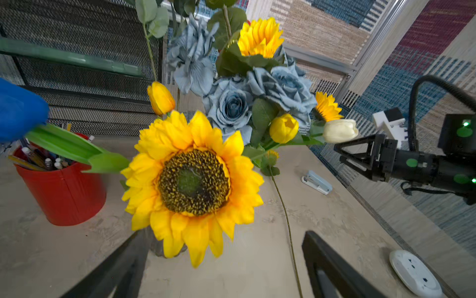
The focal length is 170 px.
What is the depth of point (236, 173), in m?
0.12
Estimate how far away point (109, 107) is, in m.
0.52
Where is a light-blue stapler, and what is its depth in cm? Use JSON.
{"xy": [316, 182], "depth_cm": 63.6}
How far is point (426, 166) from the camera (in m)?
0.29
